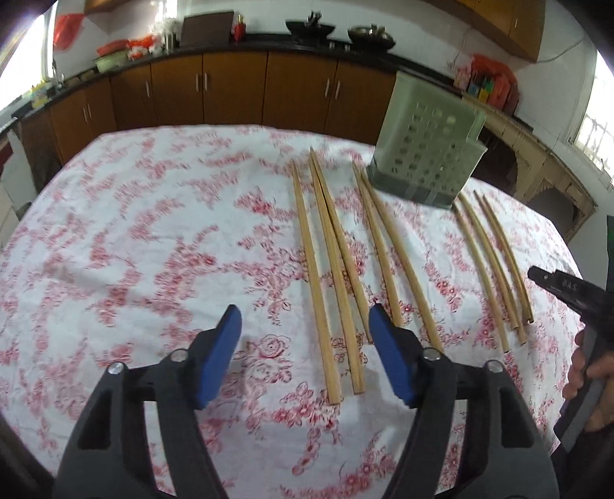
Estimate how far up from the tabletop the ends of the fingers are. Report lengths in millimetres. 27 mm
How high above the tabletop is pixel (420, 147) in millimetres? 71 mm
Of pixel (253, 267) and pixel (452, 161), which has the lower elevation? Pixel (253, 267)
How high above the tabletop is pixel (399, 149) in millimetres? 58 mm
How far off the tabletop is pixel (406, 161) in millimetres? 48 mm
